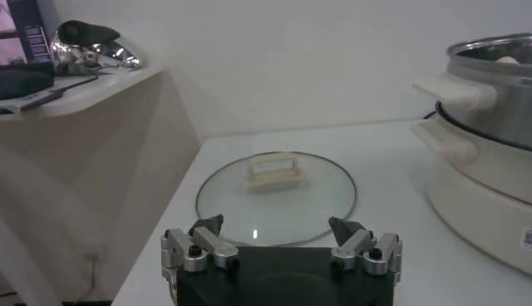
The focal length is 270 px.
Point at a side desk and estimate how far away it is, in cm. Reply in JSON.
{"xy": [76, 91], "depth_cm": 43.8}
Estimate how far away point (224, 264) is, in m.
0.150
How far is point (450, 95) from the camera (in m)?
0.273
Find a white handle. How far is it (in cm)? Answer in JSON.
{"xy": [449, 91], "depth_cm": 28.0}
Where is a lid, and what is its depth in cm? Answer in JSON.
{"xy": [277, 196], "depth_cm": 47.6}
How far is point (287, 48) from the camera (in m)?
0.643
